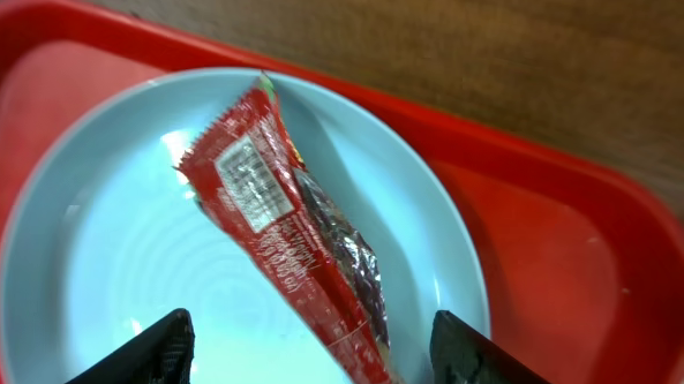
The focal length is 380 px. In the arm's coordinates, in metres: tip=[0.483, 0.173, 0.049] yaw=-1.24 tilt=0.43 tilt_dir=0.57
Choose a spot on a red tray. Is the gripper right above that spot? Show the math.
Red tray: pixel (577, 236)
Where the gripper would land: (319, 298)
Offset right in the image ≈ 0.093 m
Offset up in the image ≈ 0.018 m
Image right, in the arm's axes = (cos(yaw), sin(yaw)) = (cos(-1.24), sin(-1.24)) = (0.325, -0.946)
Image up, in the arm's axes = (-sin(yaw), cos(yaw)) = (0.946, 0.325)
Move = offset right * image right + offset up * image up = 0.093 * (0.325, -0.946) + 0.018 * (0.946, 0.325) = (0.047, -0.082) m
Target = tip + move = (0.483, 0.173) + (0.047, -0.082) = (0.530, 0.091) m
Length of the move = sqrt(0.047^2 + (-0.082)^2) = 0.095 m
Lined up (within 0.02 m)? 0.095 >= 0.02, so no
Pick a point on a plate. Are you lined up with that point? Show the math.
Plate: pixel (115, 255)
Where the gripper would land: (319, 298)
Offset right in the image ≈ -0.090 m
Offset up in the image ≈ 0.007 m
Image right, in the arm's axes = (cos(yaw), sin(yaw)) = (cos(-1.24), sin(-1.24)) = (0.325, -0.946)
Image up, in the arm's axes = (-sin(yaw), cos(yaw)) = (0.946, 0.325)
Move = offset right * image right + offset up * image up = -0.090 * (0.325, -0.946) + 0.007 * (0.946, 0.325) = (-0.023, 0.087) m
Target = tip + move = (0.483, 0.173) + (-0.023, 0.087) = (0.460, 0.260) m
Length of the move = sqrt((-0.023)^2 + 0.087^2) = 0.090 m
Lined up (within 0.02 m)? 0.090 >= 0.02, so no
